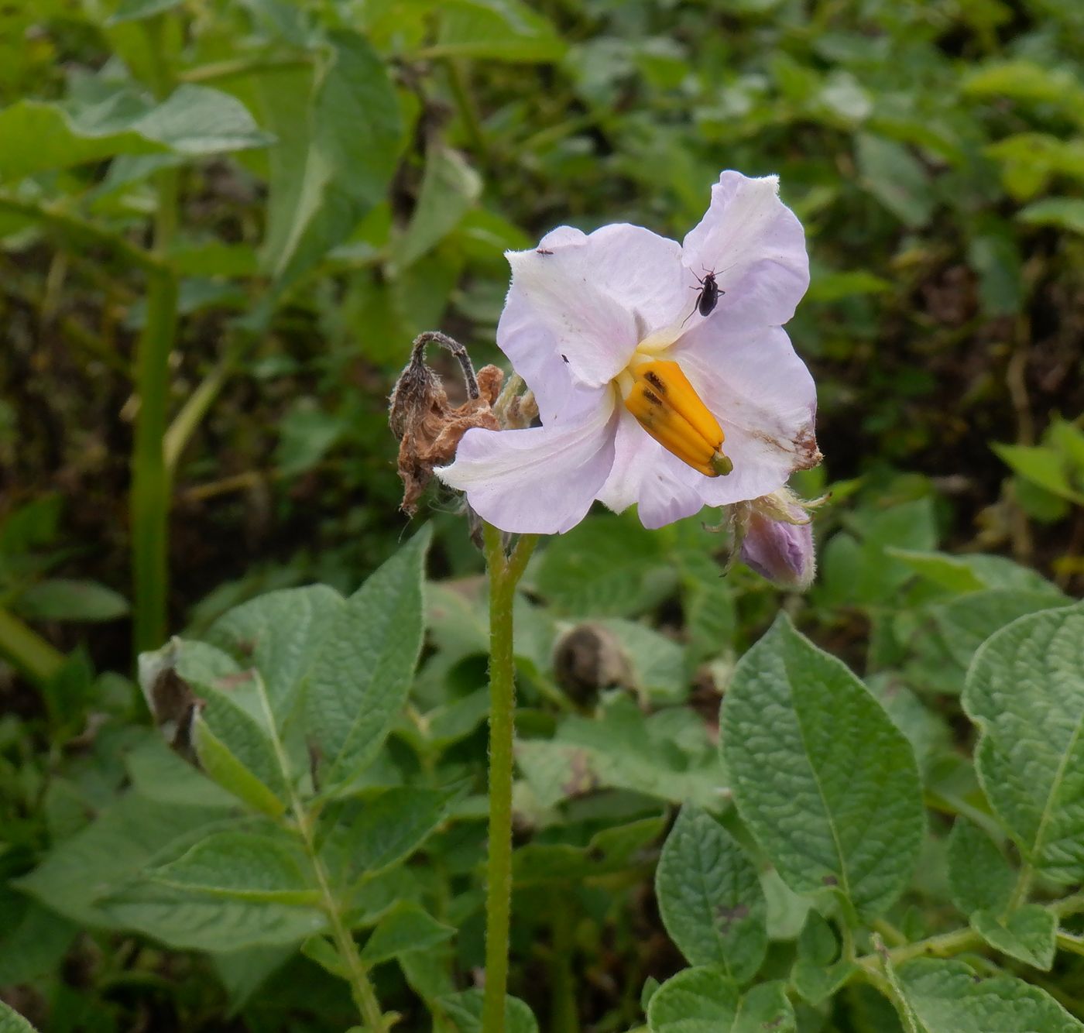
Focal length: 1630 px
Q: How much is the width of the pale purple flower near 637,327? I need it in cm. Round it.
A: 3 centimeters
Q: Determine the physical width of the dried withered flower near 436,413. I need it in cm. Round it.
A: 1 centimeter
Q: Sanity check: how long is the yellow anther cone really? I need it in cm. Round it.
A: 1 centimeter
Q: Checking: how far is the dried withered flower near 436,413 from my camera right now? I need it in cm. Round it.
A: 13 centimeters
